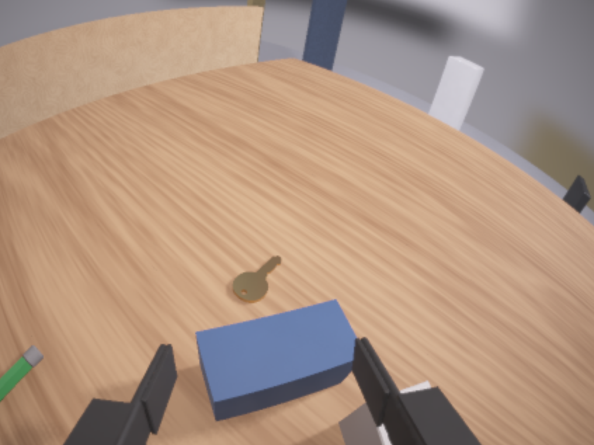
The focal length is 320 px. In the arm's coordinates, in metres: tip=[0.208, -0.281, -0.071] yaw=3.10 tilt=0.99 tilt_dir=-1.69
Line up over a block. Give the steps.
Block: pixel (275, 358)
Where the gripper would land, going straight down: (260, 374)
Offset right in the picture ≈ 0.007 m
Offset up in the picture ≈ 0.007 m
Picture right, in the arm's axes = (cos(yaw), sin(yaw)) = (cos(3.10), sin(3.10)) = (-0.999, 0.042)
Picture up, in the arm's axes = (-sin(yaw), cos(yaw)) = (-0.042, -0.999)
Move = offset right * picture right + offset up * picture up = 0.007 * (-0.999, 0.042) + 0.007 * (-0.042, -0.999) = (-0.007, -0.007) m
New position = tip + move = (0.208, -0.281) + (-0.007, -0.007) = (0.201, -0.288) m
Distance to move = sqrt((-0.007)^2 + (-0.007)^2) = 0.010 m
Lined up before moving (within 0.02 m)? 0.010 < 0.02, so yes
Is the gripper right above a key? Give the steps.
Key: pixel (254, 282)
Where the gripper would land, going straight down: (260, 374)
Offset right in the picture ≈ 0.002 m
Offset up in the picture ≈ 0.076 m
Picture right, in the arm's axes = (cos(yaw), sin(yaw)) = (cos(3.10), sin(3.10)) = (-0.999, 0.042)
Picture up, in the arm's axes = (-sin(yaw), cos(yaw)) = (-0.042, -0.999)
Move = offset right * picture right + offset up * picture up = 0.002 * (-0.999, 0.042) + 0.076 * (-0.042, -0.999) = (-0.005, -0.076) m
New position = tip + move = (0.208, -0.281) + (-0.005, -0.076) = (0.203, -0.357) m
Distance to move = sqrt((-0.005)^2 + (-0.076)^2) = 0.076 m
Lined up (within 0.02 m)? 0.076 >= 0.02, so no
